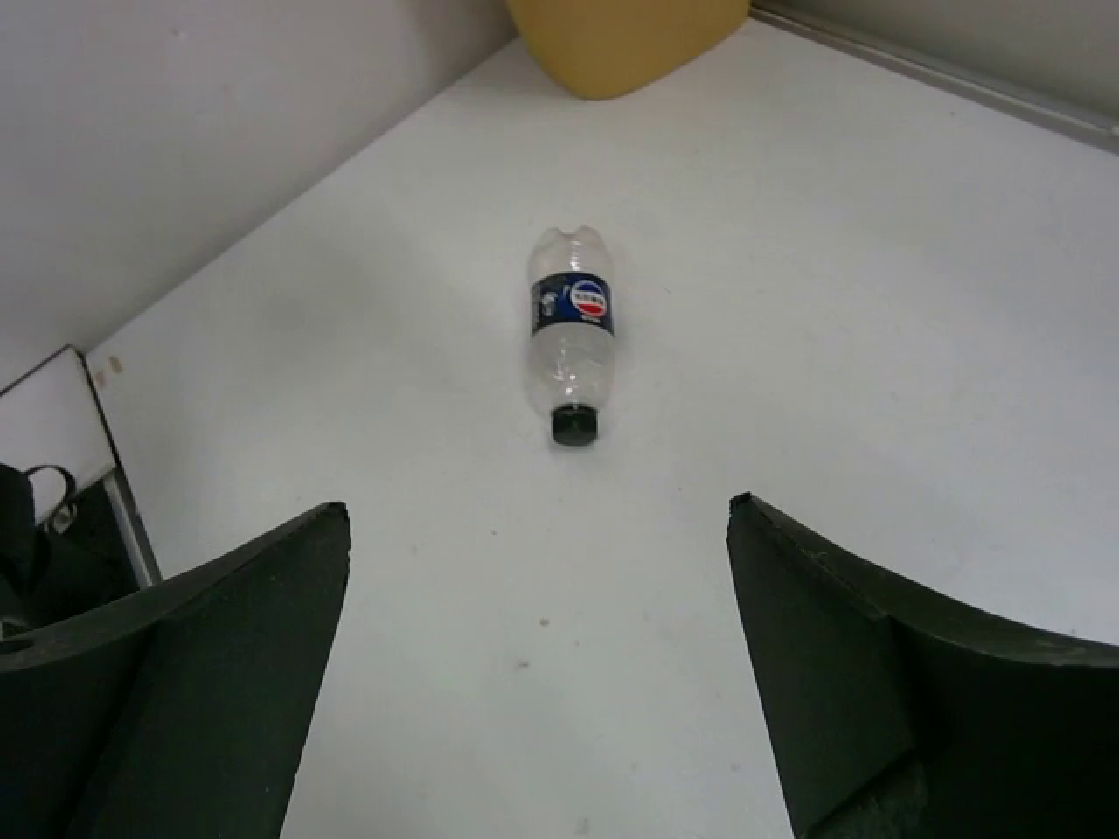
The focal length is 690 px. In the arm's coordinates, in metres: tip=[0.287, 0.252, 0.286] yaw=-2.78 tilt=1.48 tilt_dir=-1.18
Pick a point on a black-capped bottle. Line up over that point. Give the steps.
Black-capped bottle: pixel (570, 339)
Where the gripper would land: (687, 735)
Gap right in the image ≈ -0.045 m
Gap up in the image ≈ 0.230 m
Image right, in the arm's axes = (cos(yaw), sin(yaw)) = (cos(-2.78), sin(-2.78)) = (-0.935, -0.354)
Image up, in the arm's axes = (-sin(yaw), cos(yaw)) = (0.354, -0.935)
Move = gap right × image right + gap up × image up = -0.045 × (-0.935, -0.354) + 0.230 × (0.354, -0.935) = (0.123, -0.199) m
Goal = tip + move = (0.287, 0.252) + (0.123, -0.199) = (0.410, 0.053) m
Length of the move = √(0.123² + (-0.199)²) = 0.234 m
Lined up already (within 0.02 m)? 0.234 ≥ 0.02, so no
